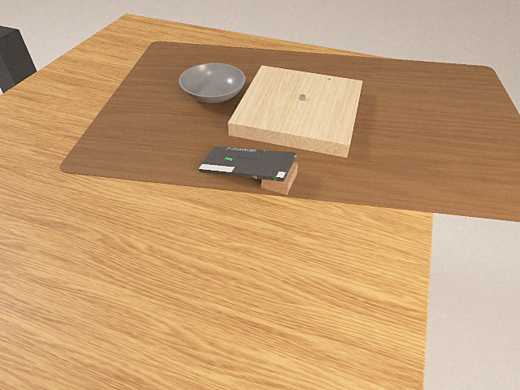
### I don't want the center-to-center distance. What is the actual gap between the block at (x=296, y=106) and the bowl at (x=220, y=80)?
Roughly 0.9 centimeters

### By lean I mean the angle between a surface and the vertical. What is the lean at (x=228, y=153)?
Roughly 78 degrees

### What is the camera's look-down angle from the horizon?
Roughly 46 degrees

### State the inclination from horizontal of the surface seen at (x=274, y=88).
Roughly 0 degrees

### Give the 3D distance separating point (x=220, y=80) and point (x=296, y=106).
Roughly 16.7 centimeters

